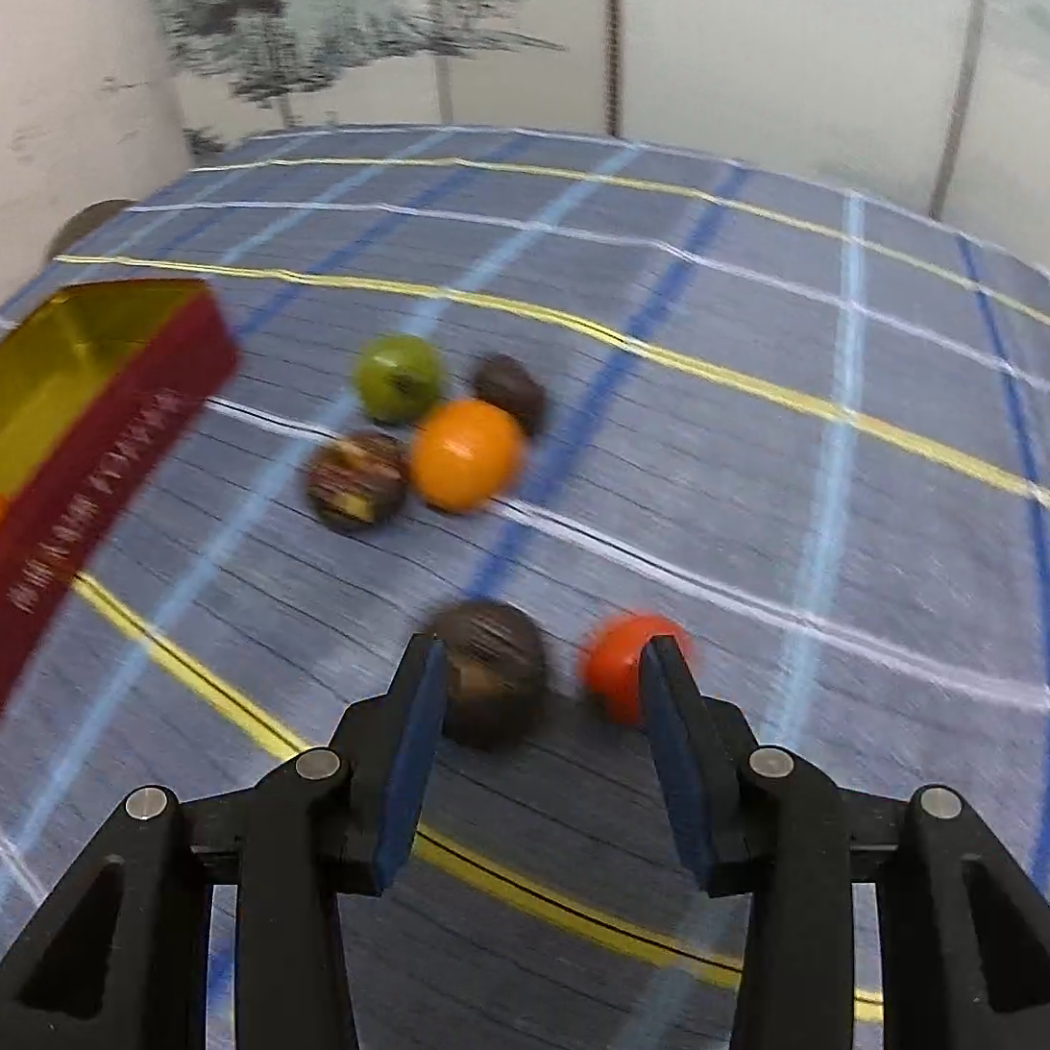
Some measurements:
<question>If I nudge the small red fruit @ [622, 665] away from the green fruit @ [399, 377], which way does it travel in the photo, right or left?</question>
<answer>right</answer>
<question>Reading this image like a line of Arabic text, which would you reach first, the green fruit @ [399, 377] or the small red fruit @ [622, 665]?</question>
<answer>the small red fruit</answer>
